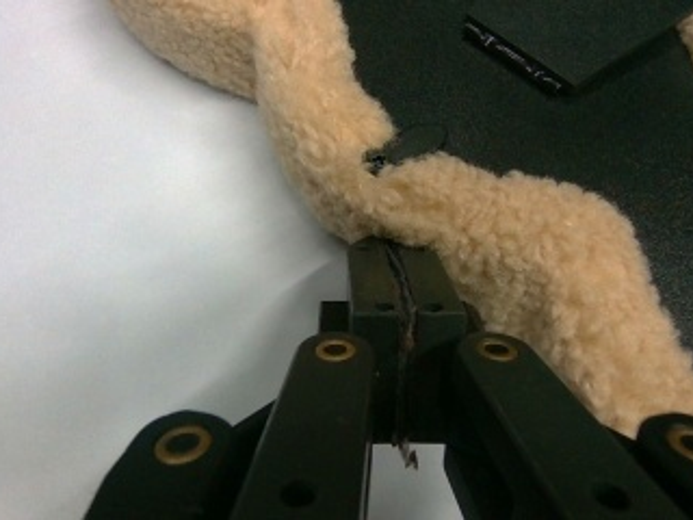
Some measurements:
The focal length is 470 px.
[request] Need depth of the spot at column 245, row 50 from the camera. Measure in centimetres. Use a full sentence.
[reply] The camera sees the spot at column 245, row 50 at a depth of 12.2cm.
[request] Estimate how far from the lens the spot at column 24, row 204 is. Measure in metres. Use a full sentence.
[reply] From the lens, the spot at column 24, row 204 is about 0.120m away.
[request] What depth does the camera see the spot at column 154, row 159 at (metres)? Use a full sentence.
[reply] The spot at column 154, row 159 lies at roughly 0.128m from the camera.
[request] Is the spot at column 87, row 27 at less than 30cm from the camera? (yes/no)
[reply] Yes.
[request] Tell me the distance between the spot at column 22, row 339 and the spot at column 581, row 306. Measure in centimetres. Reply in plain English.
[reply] Straight-line distance, the spot at column 22, row 339 to the spot at column 581, row 306: 12.0cm.
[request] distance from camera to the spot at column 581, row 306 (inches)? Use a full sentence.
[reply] The spot at column 581, row 306 sits 3.6in from the camera.
